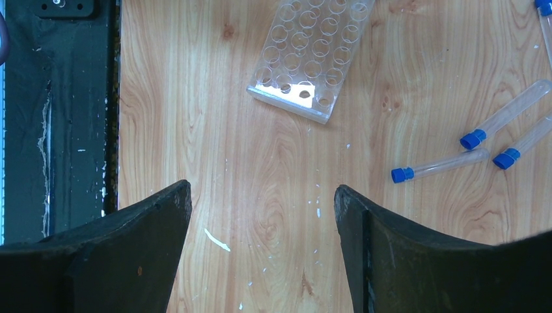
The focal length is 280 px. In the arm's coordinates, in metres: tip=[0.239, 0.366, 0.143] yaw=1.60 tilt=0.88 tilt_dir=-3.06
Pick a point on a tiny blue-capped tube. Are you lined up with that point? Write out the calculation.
Tiny blue-capped tube: pixel (476, 156)
Where the gripper would land if lowered straight down: (277, 173)
Offset right in the image ≈ 0.182 m
Offset up in the image ≈ 0.015 m
Image right, in the arm's axes = (cos(yaw), sin(yaw)) = (cos(1.60), sin(1.60)) = (-0.029, 1.000)
Image up, in the arm's axes = (-sin(yaw), cos(yaw)) = (-1.000, -0.029)
Move = offset right × image right + offset up × image up = 0.182 × (-0.029, 1.000) + 0.015 × (-1.000, -0.029) = (-0.020, 0.182) m
Goal = tip + move = (0.239, 0.366) + (-0.020, 0.182) = (0.219, 0.548) m
Length of the move = √((-0.020)² + 0.182²) = 0.183 m
Lined up (within 0.02 m)? 0.183 ≥ 0.02, so no
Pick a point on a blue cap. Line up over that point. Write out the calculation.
Blue cap: pixel (504, 160)
Where the gripper would land if lowered straight down: (277, 173)
Offset right in the image ≈ 0.199 m
Offset up in the image ≈ 0.011 m
Image right, in the arm's axes = (cos(yaw), sin(yaw)) = (cos(1.60), sin(1.60)) = (-0.029, 1.000)
Image up, in the arm's axes = (-sin(yaw), cos(yaw)) = (-1.000, -0.029)
Move = offset right × image right + offset up × image up = 0.199 × (-0.029, 1.000) + 0.011 × (-1.000, -0.029) = (-0.017, 0.199) m
Goal = tip + move = (0.239, 0.366) + (-0.017, 0.199) = (0.222, 0.565) m
Length of the move = √((-0.017)² + 0.199²) = 0.200 m
Lined up before the move (within 0.02 m)? 0.200 ≥ 0.02, so no
